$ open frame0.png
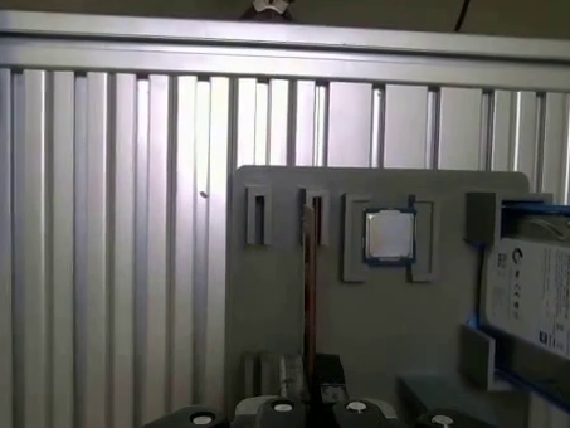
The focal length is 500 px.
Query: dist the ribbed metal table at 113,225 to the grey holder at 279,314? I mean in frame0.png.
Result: Straight line: 12.4cm.
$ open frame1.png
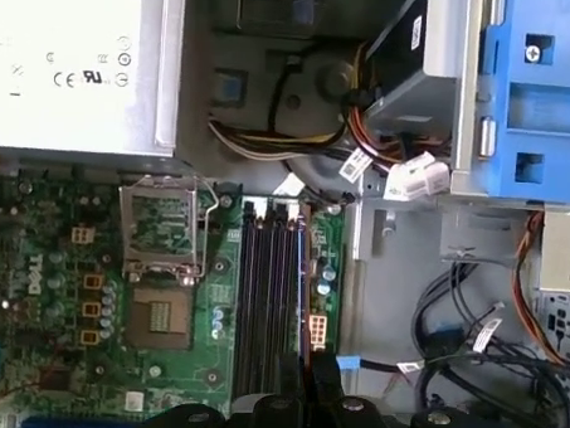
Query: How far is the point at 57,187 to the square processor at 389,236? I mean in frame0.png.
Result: I'd say 21.9cm.
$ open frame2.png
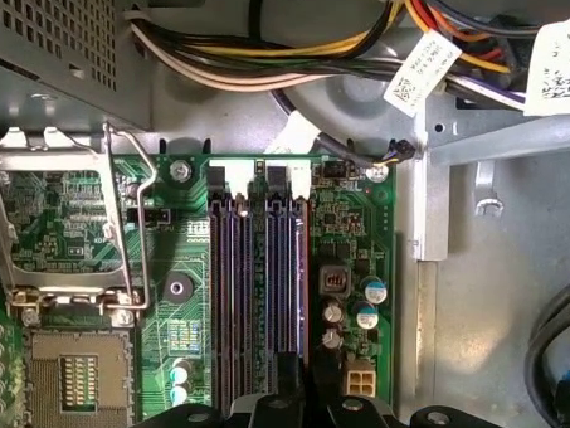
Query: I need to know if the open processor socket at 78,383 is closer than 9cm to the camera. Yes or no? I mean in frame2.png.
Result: No
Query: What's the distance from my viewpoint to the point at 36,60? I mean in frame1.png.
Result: I'd estimate 18.2cm.
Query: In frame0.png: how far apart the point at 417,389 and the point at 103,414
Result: I get 20.9cm.
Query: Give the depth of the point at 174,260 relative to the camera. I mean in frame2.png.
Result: 18.4cm, roughly.
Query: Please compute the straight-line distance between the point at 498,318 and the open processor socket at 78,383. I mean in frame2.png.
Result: Just about 16.8cm.
